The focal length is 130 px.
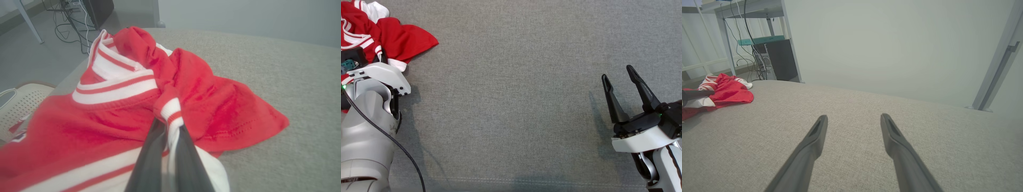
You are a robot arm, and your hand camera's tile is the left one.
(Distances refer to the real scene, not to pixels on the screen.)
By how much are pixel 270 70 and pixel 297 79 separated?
31mm

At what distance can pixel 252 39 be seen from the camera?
226mm

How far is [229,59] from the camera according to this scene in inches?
7.29

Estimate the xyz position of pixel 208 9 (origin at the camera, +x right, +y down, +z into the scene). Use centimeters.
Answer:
(14.3, -34.3, 47.8)

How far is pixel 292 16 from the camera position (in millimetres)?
415

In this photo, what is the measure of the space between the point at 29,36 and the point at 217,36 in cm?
184.3

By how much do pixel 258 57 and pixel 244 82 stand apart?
6.5 cm

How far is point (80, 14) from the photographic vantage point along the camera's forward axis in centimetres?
97.1

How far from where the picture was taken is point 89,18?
100.8 cm

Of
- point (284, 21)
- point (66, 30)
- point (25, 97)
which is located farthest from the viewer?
point (66, 30)

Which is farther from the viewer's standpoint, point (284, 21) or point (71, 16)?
point (71, 16)

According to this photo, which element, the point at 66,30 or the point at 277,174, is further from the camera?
the point at 66,30

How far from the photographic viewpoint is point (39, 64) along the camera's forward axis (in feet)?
3.01

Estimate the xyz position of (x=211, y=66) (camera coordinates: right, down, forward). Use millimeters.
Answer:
(56, -48, 178)

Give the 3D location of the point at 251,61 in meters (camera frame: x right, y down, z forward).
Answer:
(0.113, -0.056, 0.181)

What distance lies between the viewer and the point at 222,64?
180 mm

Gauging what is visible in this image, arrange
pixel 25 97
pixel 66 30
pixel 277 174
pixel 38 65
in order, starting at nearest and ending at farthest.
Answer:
1. pixel 277 174
2. pixel 25 97
3. pixel 38 65
4. pixel 66 30

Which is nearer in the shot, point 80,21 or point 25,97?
point 25,97

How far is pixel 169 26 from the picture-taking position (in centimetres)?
57.6

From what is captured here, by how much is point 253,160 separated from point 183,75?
0.309 feet

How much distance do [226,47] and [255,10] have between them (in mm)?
381

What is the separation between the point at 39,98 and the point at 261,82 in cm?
82.9

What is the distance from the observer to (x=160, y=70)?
12.8 centimetres
